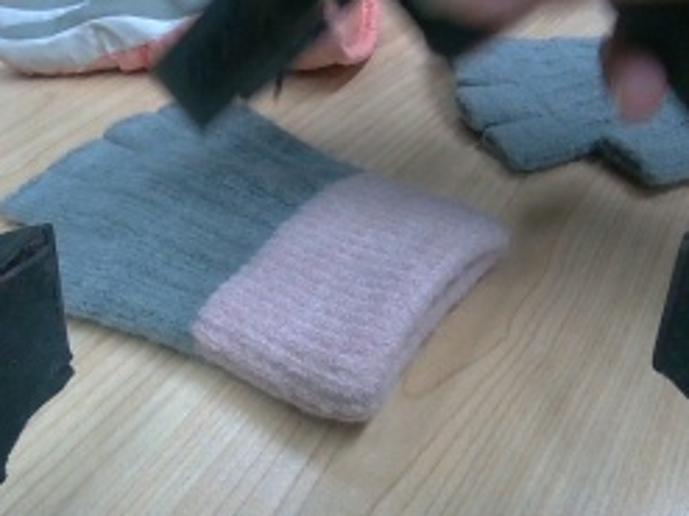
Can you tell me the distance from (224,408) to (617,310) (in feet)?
0.359

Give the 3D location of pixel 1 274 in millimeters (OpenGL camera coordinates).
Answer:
(-44, -2, -75)

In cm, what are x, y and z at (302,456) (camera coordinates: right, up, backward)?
(-1.0, -4.5, -14.1)

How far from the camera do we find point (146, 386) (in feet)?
0.509

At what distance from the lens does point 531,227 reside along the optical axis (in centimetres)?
19.9

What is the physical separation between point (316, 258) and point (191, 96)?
0.182ft

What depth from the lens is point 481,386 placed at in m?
0.154

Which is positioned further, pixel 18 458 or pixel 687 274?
pixel 18 458

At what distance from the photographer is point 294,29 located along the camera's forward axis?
0.472ft

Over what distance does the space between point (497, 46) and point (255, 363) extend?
0.197m

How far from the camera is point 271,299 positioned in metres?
0.159

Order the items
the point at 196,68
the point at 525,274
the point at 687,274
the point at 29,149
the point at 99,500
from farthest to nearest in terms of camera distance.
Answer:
1. the point at 29,149
2. the point at 525,274
3. the point at 196,68
4. the point at 99,500
5. the point at 687,274

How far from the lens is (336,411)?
0.141 metres

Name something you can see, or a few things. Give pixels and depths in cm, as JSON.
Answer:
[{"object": "pink cuff", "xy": [344, 297], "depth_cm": 15.7}]

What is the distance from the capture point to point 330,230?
17.6cm

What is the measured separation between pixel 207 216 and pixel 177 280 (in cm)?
2.8

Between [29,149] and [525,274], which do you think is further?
[29,149]

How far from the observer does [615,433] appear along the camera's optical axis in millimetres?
145
